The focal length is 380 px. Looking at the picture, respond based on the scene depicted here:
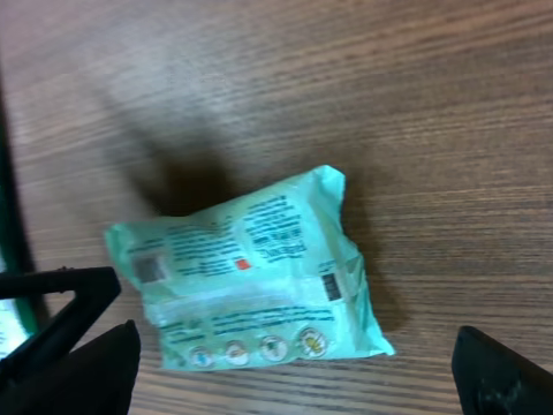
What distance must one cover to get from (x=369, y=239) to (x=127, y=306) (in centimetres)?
15.3

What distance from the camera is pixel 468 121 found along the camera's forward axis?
131 millimetres

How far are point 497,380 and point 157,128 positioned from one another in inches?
6.95

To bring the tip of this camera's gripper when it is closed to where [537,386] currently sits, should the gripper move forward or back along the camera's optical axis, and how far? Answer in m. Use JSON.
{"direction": "back", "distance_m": 0.033}

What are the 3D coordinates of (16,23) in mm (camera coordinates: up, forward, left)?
(108, 225, 152)

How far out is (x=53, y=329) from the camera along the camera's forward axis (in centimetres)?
17.8

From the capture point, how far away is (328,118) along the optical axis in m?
0.15

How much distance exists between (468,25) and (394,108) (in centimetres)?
3.7

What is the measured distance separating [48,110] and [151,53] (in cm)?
8.4

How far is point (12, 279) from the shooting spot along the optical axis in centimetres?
15.7

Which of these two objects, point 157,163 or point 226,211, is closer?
point 226,211

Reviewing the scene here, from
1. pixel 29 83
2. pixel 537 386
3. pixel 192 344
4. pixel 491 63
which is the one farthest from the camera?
pixel 29 83

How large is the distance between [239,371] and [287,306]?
0.225ft

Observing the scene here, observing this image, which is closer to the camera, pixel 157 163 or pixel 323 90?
pixel 323 90

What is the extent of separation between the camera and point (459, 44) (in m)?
0.13

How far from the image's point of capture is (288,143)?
0.16 metres

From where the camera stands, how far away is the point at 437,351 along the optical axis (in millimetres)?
151

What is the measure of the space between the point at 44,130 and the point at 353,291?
20.5 cm

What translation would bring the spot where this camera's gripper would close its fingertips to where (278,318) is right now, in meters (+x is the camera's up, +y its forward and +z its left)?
(-0.013, 0.064, 0.004)

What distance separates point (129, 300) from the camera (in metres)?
0.23

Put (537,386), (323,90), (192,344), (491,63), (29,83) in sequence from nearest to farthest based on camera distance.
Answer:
(537,386) < (491,63) < (323,90) < (192,344) < (29,83)

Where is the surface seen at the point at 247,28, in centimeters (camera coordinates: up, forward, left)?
(7.8, 16.2, 1.2)

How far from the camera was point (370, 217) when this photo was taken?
0.504 feet

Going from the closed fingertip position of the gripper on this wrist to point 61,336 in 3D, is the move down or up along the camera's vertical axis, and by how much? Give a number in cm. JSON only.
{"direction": "down", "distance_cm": 2.4}

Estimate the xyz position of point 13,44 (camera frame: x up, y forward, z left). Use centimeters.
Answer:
(9.7, 22.9, 15.7)

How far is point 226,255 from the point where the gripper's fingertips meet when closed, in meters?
0.07

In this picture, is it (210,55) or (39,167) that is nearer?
(210,55)
